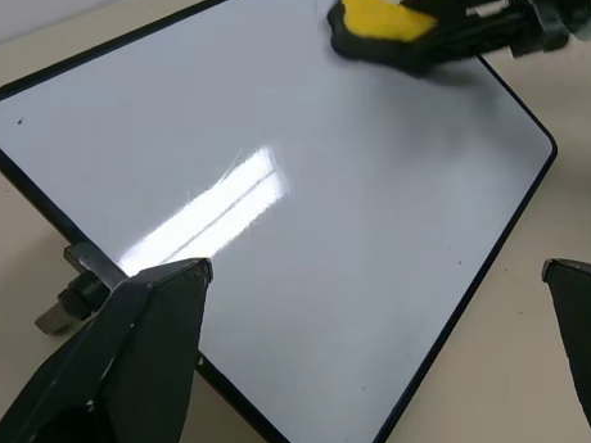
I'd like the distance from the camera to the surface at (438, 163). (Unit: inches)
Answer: 10.6 in or so.
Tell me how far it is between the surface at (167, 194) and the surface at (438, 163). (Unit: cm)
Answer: Roughly 14.7 cm in a straight line.
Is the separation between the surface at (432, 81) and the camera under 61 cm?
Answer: Yes
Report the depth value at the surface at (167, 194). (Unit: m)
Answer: It's roughly 0.194 m from the lens.
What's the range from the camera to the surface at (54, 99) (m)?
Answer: Its depth is about 0.188 m.
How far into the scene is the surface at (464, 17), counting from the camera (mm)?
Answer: 274 mm, roughly.
